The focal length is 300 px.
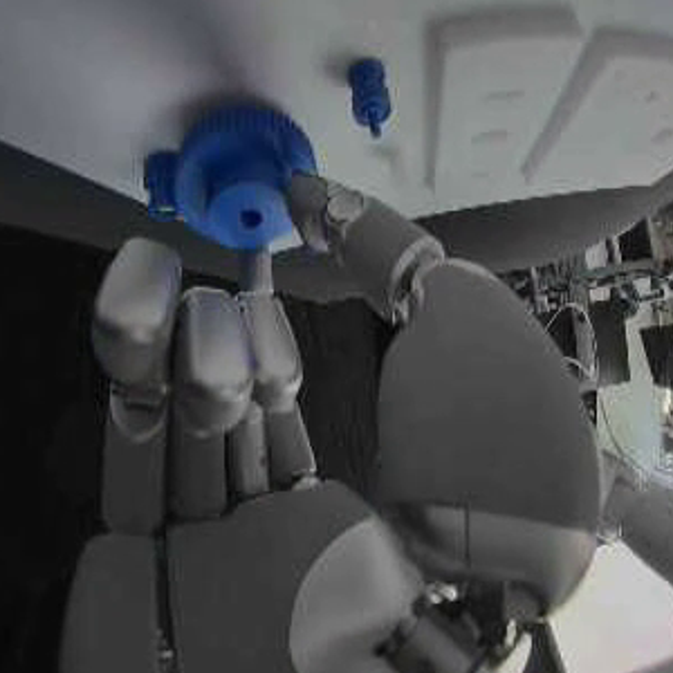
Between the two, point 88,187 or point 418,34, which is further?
point 88,187

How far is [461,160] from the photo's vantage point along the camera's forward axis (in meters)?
0.149

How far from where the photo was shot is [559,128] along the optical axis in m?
0.113

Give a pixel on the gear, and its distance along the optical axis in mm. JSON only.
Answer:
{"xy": [236, 178], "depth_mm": 101}

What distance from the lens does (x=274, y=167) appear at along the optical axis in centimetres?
10.7

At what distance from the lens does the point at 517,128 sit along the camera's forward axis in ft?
0.387

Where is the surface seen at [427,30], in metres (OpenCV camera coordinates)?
(0.031, -0.079, 0.077)

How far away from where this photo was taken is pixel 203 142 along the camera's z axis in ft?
0.320

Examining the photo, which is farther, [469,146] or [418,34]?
[469,146]

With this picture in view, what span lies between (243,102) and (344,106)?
0.041 m

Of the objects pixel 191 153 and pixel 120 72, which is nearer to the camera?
pixel 120 72

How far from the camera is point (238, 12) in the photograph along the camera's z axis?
64mm

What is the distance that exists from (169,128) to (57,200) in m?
0.107

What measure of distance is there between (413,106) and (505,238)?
0.306 meters

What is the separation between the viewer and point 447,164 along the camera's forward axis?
0.152 meters

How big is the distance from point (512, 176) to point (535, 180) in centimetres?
2.7

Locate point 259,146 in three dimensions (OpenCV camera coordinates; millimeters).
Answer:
(-29, -58, 104)

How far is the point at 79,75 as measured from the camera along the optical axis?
0.201ft
